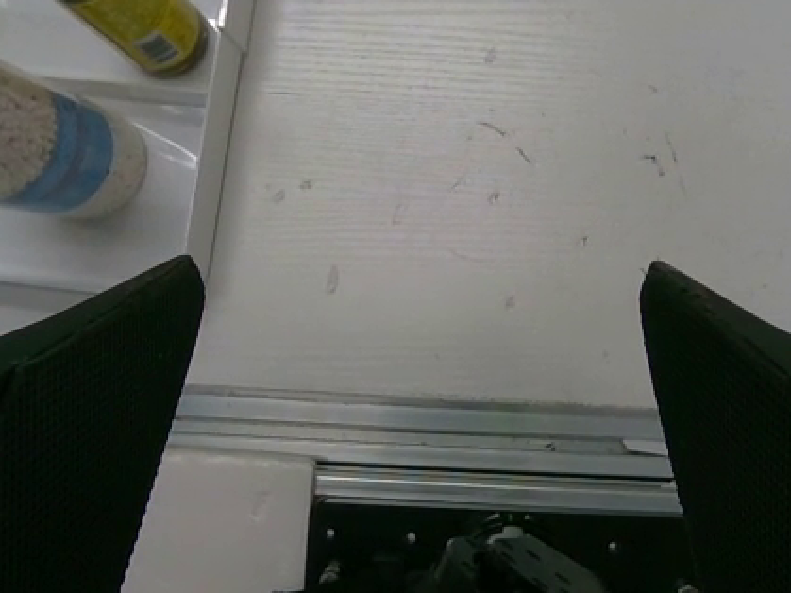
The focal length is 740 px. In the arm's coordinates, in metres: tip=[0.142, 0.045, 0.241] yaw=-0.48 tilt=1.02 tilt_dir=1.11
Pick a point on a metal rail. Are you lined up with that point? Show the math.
Metal rail: at (601, 418)
Where the gripper would land if lowered vertically: (451, 290)
Offset right in the picture ~ 0.076 m
Offset up in the picture ~ -0.064 m
Picture right, in the arm's axes = (cos(yaw), sin(yaw)) = (cos(-0.48), sin(-0.48)) = (0.887, -0.462)
Picture up, in the arm's axes = (-sin(yaw), cos(yaw)) = (0.462, 0.887)
Move = offset right * picture right + offset up * picture up = 0.076 * (0.887, -0.462) + (-0.064) * (0.462, 0.887) = (0.038, -0.092) m
New position = tip + move = (0.142, 0.045) + (0.038, -0.092) = (0.180, -0.047) m
Distance to move = sqrt(0.038**2 + (-0.092)**2) = 0.100 m
Lined up (within 0.02 m)? 0.100 >= 0.02, so no
